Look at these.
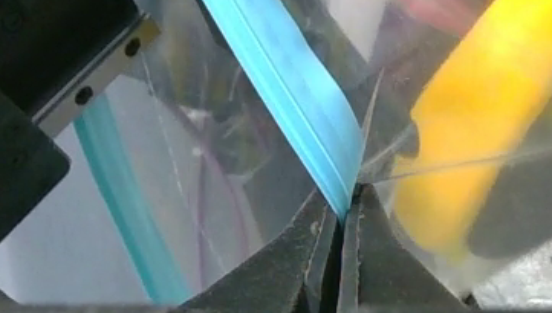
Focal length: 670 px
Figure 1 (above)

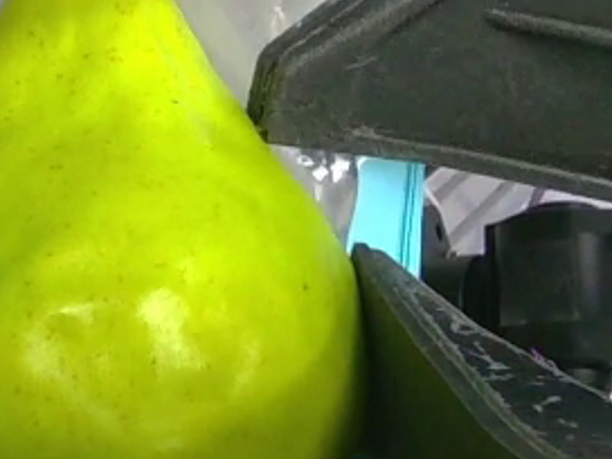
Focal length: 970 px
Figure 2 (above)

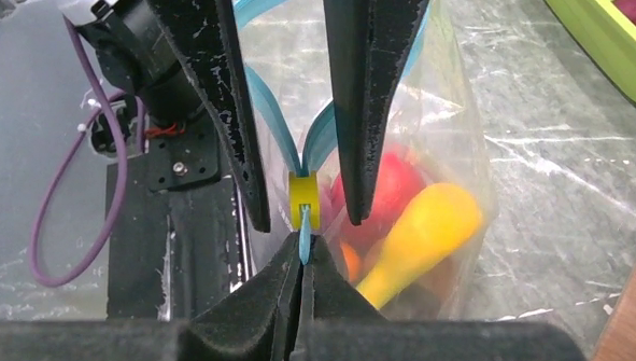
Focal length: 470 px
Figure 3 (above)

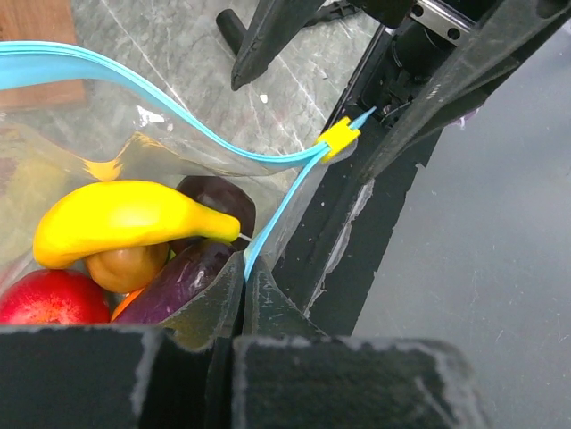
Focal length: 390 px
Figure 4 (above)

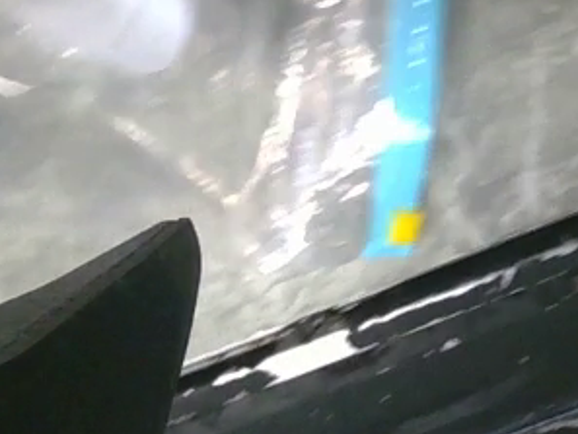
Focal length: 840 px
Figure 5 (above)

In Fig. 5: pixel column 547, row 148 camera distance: 25cm.
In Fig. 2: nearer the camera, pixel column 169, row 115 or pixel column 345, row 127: Pixel column 169, row 115.
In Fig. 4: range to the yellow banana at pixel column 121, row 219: 20cm.
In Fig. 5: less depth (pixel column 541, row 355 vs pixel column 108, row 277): Pixel column 108, row 277.
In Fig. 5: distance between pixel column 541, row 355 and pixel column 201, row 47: 15cm.
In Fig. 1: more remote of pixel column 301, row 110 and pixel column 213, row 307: Pixel column 301, row 110.
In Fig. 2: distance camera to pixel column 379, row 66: 14cm.
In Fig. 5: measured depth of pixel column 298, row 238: 27cm.
